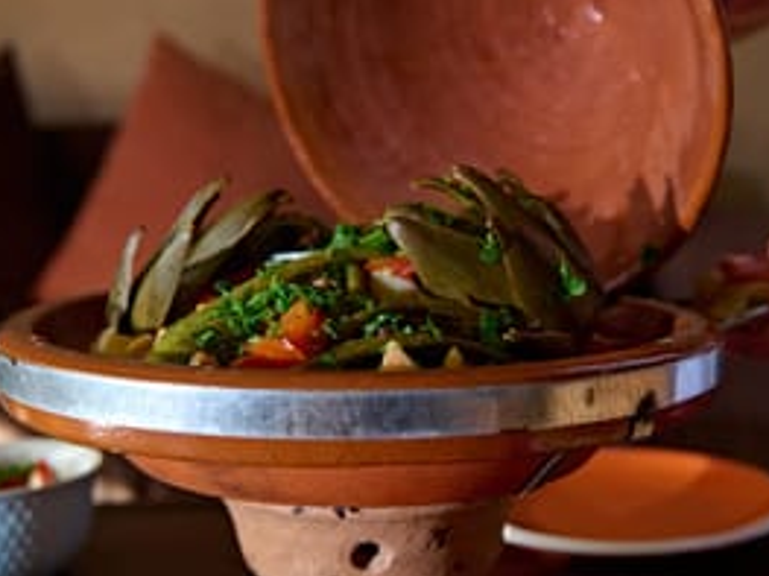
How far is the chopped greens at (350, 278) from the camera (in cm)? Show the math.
Endpoints: (95, 341), (604, 300)
True span: about 29.8 cm
Span in pixels = sqrt((604 - 95)^2 + (341 - 300)^2) = 511 px
Focal length: about 1440 px
Depth = focal length * true span / span in pixels = 1440 * 29.8 / 511 = 84.0 cm
